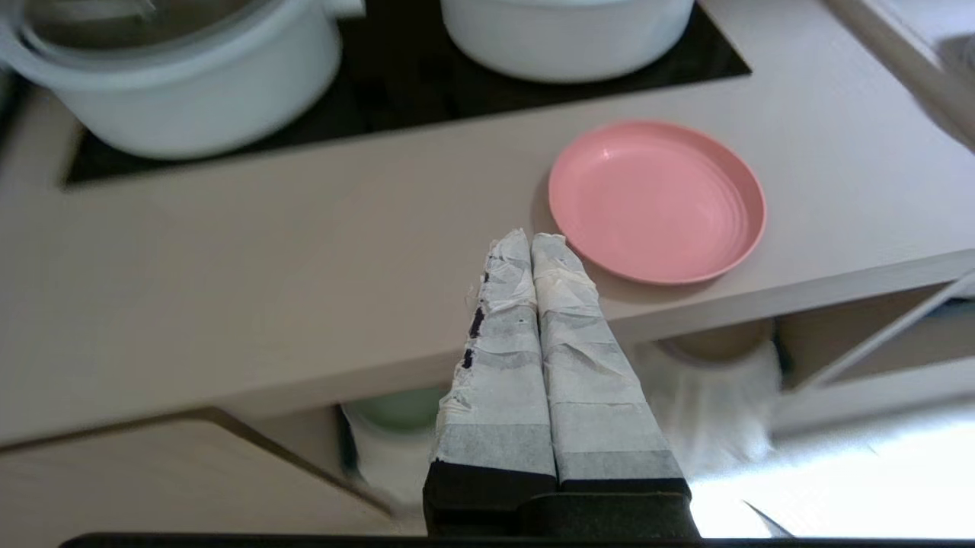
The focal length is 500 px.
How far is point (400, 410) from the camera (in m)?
0.783
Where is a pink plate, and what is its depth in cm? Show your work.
Pixel: (655, 192)
Endpoints: (553, 168), (760, 237)
Apparent size = sqrt((760 - 553)^2 + (237 - 168)^2) = 218 px
Physical size: about 19.2 cm
Depth = focal length * physical size / apparent size = 500 * 19.2 / 218 = 44.0 cm
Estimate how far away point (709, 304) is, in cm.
41.2
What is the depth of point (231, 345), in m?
0.403
